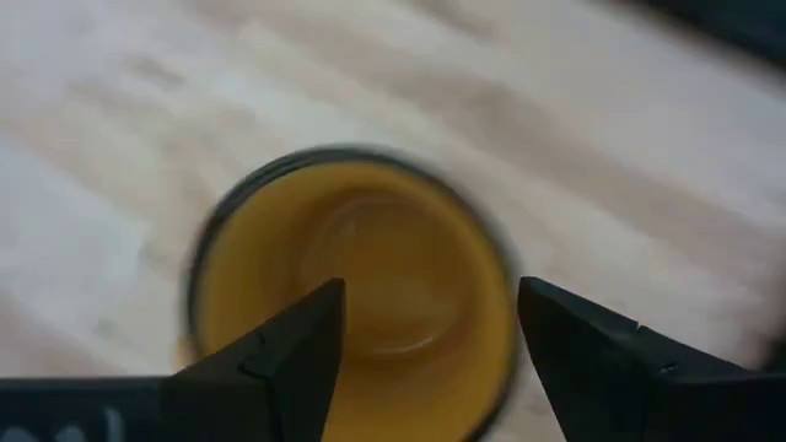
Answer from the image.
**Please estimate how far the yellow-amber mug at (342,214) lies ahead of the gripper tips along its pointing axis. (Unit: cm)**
10.4

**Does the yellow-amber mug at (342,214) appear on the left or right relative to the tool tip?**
left

